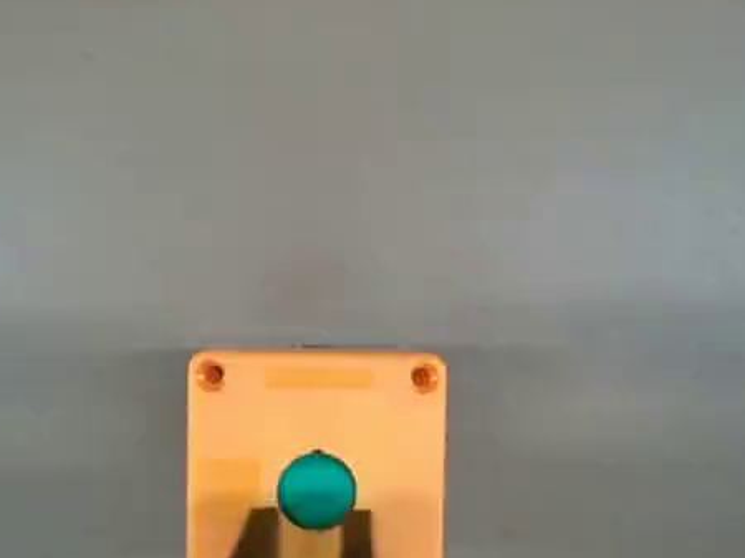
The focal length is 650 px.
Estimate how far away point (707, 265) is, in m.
0.253
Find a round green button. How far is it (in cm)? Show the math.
Location: (317, 484)
Opposite edges: (289, 519), (344, 464)
Span in the image = sqrt((344 - 289)^2 + (519 - 464)^2) = 78 px
Physical span ≈ 2.1 cm
Depth = focal length * physical span / span in the image = 650 * 2.1 / 78 = 17.5 cm
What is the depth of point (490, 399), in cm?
25.2
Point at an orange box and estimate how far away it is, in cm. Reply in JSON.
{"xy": [262, 408], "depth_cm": 17.6}
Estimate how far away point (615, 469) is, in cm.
25.6
